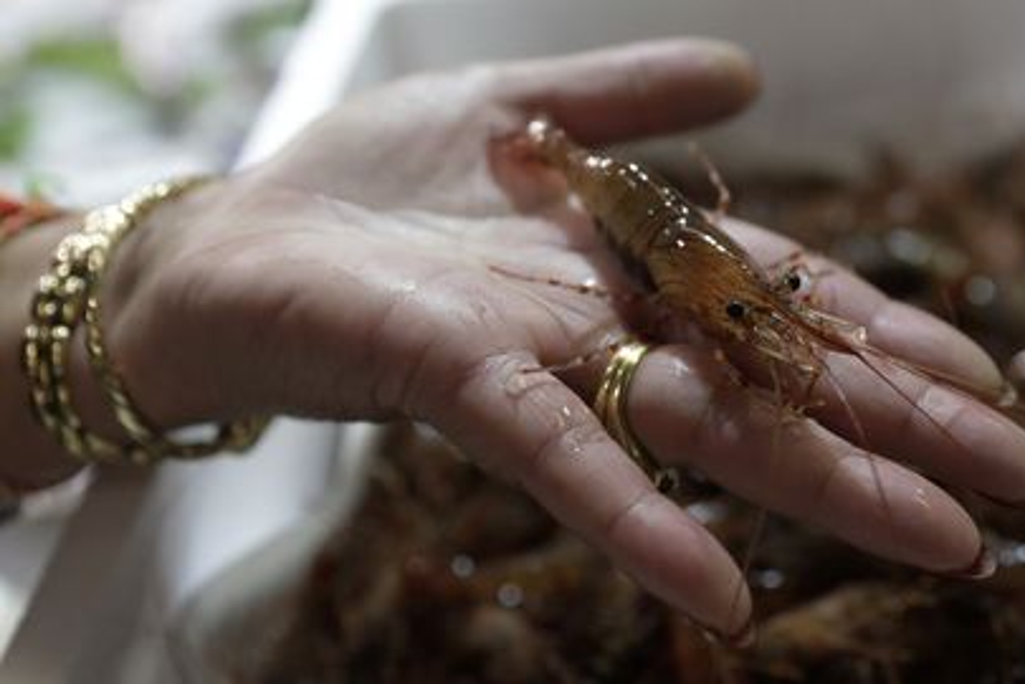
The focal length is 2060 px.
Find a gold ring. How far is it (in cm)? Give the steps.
Pixel: (618, 411)
Edge pixels: (616, 350), (659, 490)
Apparent size = sqrt((659 - 616)^2 + (490 - 350)^2) = 146 px
Real size: about 2.5 cm
Distance from the camera = focal length * real size / apparent size = 2060 * 2.5 / 146 = 35.3 cm
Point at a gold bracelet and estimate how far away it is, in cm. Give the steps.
Pixel: (79, 307)
Edge pixels: (84, 219), (125, 462)
Apparent size = sqrt((125 - 84)^2 + (462 - 219)^2) = 246 px
Real size: about 4.7 cm
Distance from the camera = focal length * real size / apparent size = 2060 * 4.7 / 246 = 39.4 cm
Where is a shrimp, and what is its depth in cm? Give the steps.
Pixel: (717, 287)
Edge pixels: (535, 120), (884, 490)
Apparent size = sqrt((884 - 535)^2 + (490 - 120)^2) = 509 px
Real size: about 9.3 cm
Distance from the camera = focal length * real size / apparent size = 2060 * 9.3 / 509 = 37.6 cm
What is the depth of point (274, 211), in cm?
39.4
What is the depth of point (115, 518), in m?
0.405
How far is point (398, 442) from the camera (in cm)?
47.1
